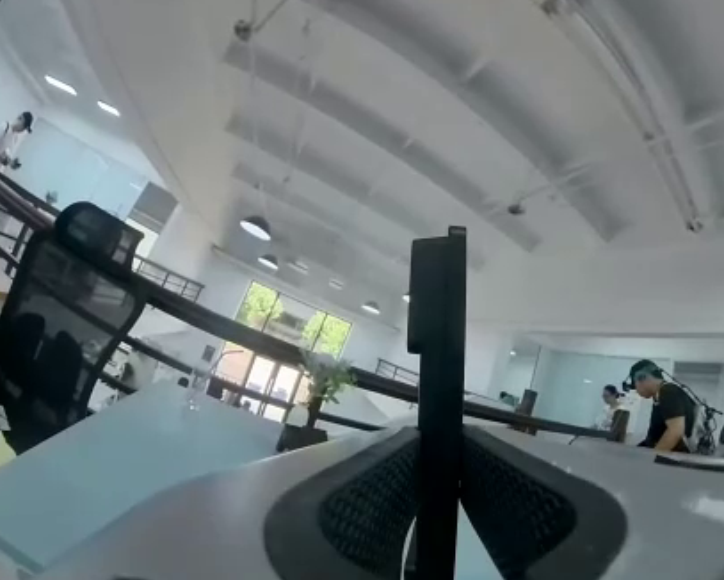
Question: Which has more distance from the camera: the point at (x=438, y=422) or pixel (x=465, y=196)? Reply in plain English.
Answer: Of the two, pixel (x=465, y=196) and the point at (x=438, y=422), the farther is pixel (x=465, y=196).

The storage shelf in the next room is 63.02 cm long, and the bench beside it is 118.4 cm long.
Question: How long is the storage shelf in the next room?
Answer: 63.02 cm

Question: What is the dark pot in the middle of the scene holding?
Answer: A leafy green plant is in the dark pot.

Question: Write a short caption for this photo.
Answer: A tilted view of a bright, high-ceilinged room

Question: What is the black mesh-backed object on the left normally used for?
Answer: Sitting at a desk

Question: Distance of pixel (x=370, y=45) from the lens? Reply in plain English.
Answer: The distance from the camera to pixel (x=370, y=45) comes out to 7.0 feet.

